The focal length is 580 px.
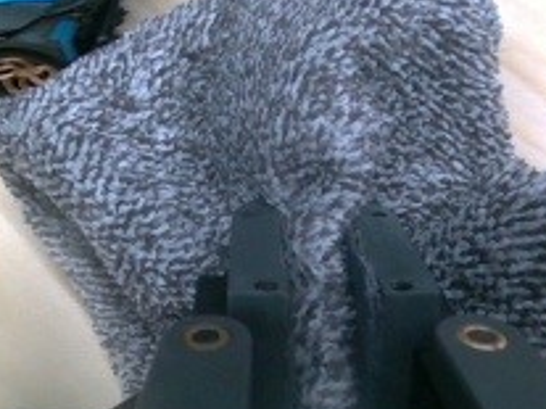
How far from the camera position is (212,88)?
0.103m

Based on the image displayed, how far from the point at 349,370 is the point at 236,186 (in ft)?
0.117

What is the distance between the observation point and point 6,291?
128mm

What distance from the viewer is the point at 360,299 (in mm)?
80

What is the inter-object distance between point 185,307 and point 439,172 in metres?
0.046

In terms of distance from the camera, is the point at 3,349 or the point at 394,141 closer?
the point at 394,141

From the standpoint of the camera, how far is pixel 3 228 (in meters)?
0.133

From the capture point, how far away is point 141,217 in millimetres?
96

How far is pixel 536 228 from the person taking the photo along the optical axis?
83 millimetres

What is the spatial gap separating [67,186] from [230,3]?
4.6 cm

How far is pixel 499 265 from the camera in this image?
0.274 ft

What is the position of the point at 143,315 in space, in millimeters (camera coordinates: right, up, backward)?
(-22, -19, -96)

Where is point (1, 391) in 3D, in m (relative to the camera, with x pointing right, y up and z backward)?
(-0.058, -0.040, -0.120)

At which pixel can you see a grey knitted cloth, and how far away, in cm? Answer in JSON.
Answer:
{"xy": [317, 104], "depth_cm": 9.3}

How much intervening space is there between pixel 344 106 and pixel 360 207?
0.016m

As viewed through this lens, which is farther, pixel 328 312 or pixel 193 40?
pixel 193 40

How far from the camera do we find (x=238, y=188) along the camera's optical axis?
97 millimetres
